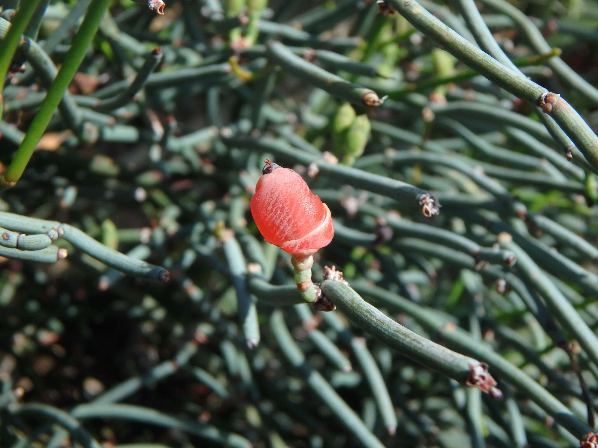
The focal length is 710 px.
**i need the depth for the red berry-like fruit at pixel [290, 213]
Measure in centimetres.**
Around 6.4cm

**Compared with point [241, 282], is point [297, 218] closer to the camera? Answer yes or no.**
Yes

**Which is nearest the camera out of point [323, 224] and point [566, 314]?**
Point [323, 224]

